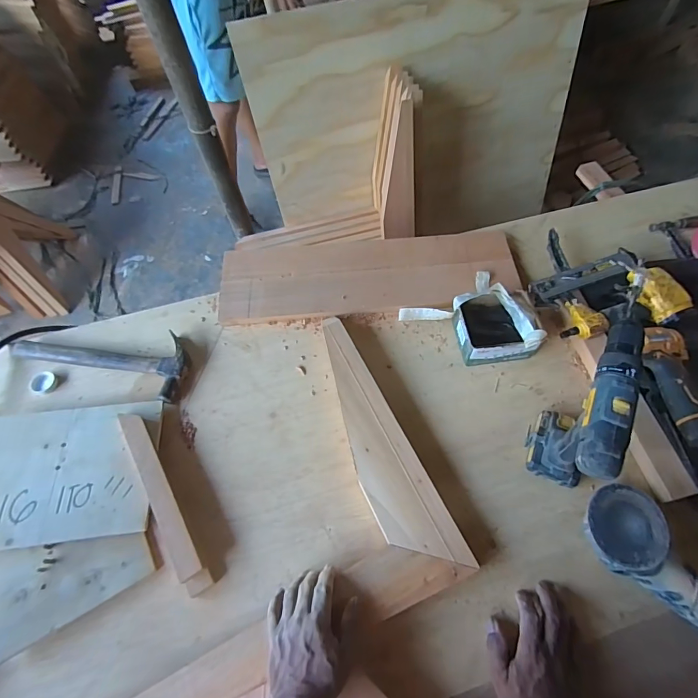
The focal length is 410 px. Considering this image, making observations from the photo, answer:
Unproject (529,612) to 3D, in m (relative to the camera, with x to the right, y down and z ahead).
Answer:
(0.236, 0.343, 0.522)

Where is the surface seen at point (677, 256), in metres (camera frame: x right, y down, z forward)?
(0.675, -0.190, 0.797)

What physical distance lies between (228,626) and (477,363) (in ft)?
1.817

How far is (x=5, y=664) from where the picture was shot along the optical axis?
554 mm

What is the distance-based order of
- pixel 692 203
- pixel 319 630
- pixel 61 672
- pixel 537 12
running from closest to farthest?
pixel 319 630, pixel 61 672, pixel 692 203, pixel 537 12

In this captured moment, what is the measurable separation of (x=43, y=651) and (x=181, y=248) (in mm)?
1619

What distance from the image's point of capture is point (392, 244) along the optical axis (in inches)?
33.43

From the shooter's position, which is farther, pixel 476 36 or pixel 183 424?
pixel 476 36

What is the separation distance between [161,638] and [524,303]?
75.1cm

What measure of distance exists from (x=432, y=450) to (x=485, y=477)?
0.092 meters

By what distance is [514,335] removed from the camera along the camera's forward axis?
0.716 metres

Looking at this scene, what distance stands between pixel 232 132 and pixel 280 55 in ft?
2.185

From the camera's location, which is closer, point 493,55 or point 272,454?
point 272,454

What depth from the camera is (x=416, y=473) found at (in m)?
0.615

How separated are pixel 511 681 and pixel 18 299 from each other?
1.995 meters

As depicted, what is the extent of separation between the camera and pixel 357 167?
1236mm

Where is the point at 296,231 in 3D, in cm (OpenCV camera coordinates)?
(-16.9, -38.5, 134.2)

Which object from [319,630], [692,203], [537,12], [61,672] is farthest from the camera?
[537,12]

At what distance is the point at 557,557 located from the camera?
58.3cm

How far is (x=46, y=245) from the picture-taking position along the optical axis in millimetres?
1927

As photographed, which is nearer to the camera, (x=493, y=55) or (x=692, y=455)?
(x=692, y=455)

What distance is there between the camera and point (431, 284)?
799mm

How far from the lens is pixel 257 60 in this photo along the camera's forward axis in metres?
0.978
